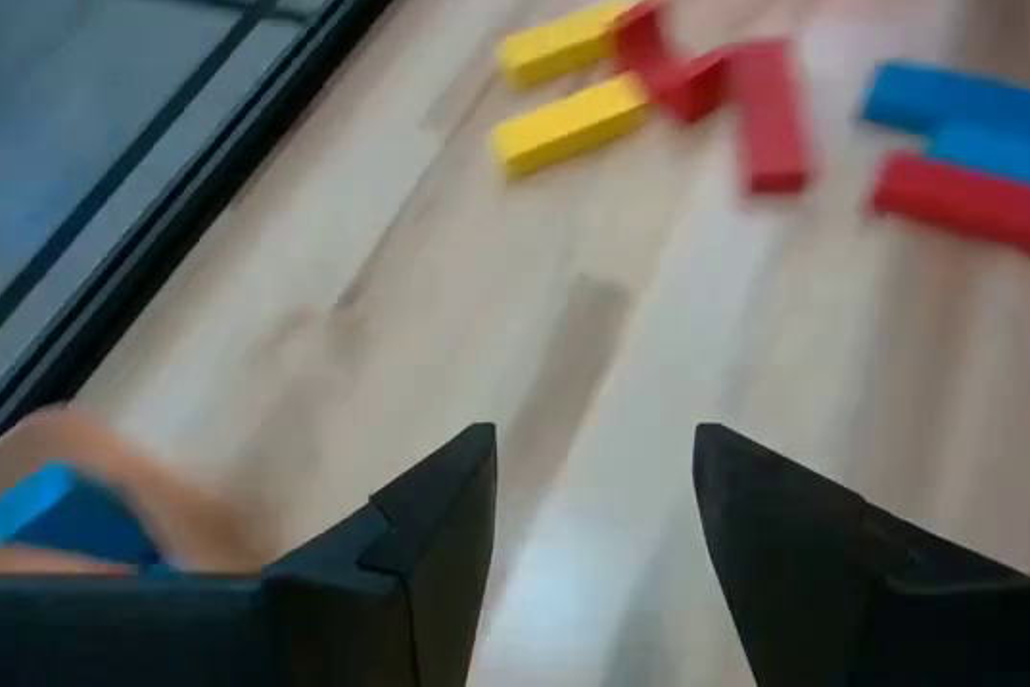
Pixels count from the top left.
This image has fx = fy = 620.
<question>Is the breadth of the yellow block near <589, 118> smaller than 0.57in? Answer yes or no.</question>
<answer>no</answer>
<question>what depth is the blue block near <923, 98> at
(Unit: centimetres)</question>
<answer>28.2cm</answer>
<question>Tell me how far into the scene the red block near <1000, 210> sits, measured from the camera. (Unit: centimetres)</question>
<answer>25.3cm</answer>
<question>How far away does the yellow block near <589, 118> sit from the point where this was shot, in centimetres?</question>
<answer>30.5cm</answer>
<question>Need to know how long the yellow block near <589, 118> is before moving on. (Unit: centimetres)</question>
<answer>7.8cm</answer>
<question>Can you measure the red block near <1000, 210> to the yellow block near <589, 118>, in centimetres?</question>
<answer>18.2cm</answer>
